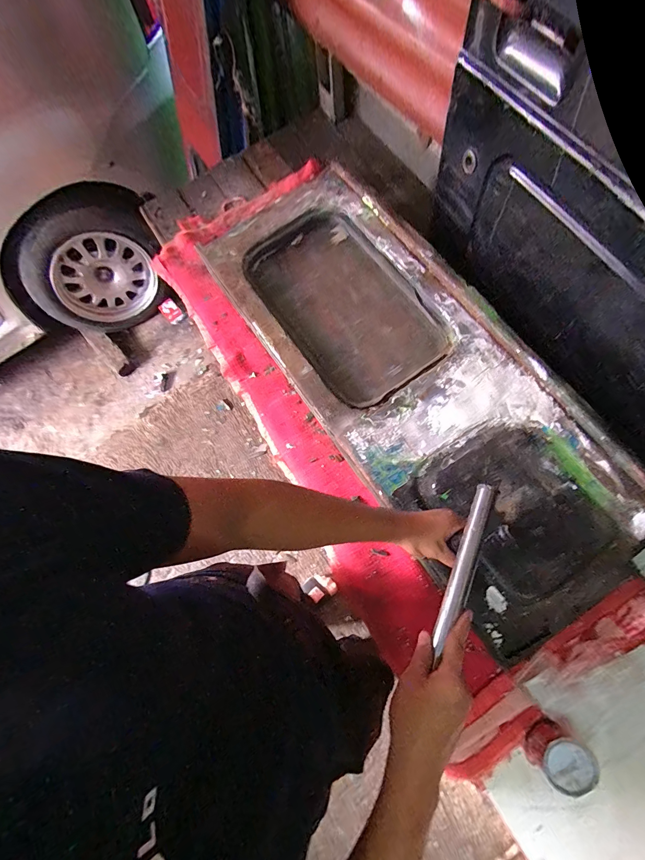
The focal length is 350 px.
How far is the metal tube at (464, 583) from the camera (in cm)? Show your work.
Edges: (490, 485), (436, 664)
True span ≈ 22.0 cm
Span in the image = sqrt((490 - 436)^2 + (664 - 485)^2) = 187 px
Distance from the camera = focal length * true span / span in the image = 350 * 22.0 / 187 = 41.2 cm
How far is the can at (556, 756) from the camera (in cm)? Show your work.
Edges: (530, 727), (593, 790)
True span ≈ 13.5 cm
Span in the image = sqrt((593 - 530)^2 + (790 - 727)^2) = 89 px
Distance from the camera = focal length * true span / span in the image = 350 * 13.5 / 89 = 53.1 cm
